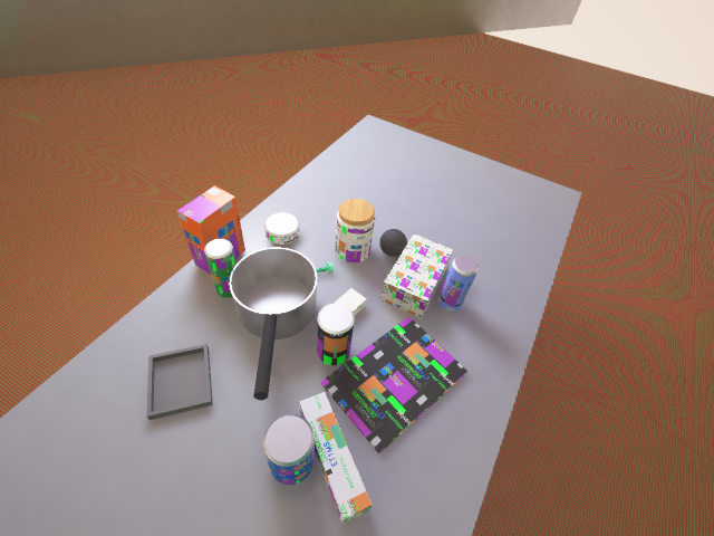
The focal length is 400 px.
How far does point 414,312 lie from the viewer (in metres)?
0.871

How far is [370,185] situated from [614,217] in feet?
6.503

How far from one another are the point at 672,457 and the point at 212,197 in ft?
6.050

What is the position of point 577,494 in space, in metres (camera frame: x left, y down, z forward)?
(-0.768, 0.787, 1.402)

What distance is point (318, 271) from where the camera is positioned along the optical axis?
924 millimetres

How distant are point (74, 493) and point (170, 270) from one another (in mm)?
1404

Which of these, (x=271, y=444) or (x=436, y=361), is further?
(x=436, y=361)

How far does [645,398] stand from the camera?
65.55 inches

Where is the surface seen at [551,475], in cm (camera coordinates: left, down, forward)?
(-69.5, 73.9, 143.7)

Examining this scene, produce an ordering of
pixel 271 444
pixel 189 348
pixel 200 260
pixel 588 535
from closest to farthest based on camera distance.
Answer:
1. pixel 271 444
2. pixel 189 348
3. pixel 200 260
4. pixel 588 535

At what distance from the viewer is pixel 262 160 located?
2.534 meters

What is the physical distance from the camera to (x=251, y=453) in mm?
669

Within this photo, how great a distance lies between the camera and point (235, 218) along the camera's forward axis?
2.874ft

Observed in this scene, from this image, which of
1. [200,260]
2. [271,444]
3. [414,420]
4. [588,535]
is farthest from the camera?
[588,535]

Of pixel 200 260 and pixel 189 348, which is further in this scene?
pixel 200 260

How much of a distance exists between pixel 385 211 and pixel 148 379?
0.686 meters

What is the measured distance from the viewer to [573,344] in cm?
181.1

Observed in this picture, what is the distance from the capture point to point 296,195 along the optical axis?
111.3 cm

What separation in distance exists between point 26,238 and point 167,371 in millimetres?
1780

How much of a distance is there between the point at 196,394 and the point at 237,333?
14.0cm

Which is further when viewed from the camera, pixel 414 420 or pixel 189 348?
pixel 189 348

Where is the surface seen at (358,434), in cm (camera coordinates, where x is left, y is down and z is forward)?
(-0.3, 29.2, 70.4)

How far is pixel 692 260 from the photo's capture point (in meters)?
2.240
